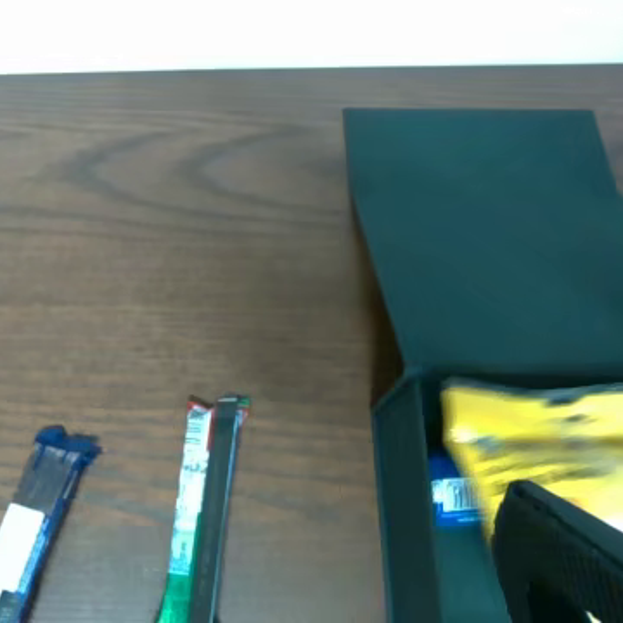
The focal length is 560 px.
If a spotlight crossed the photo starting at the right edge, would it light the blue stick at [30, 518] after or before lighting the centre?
After
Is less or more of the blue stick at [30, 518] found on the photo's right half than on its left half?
Less
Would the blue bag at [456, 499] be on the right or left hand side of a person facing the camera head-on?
Left
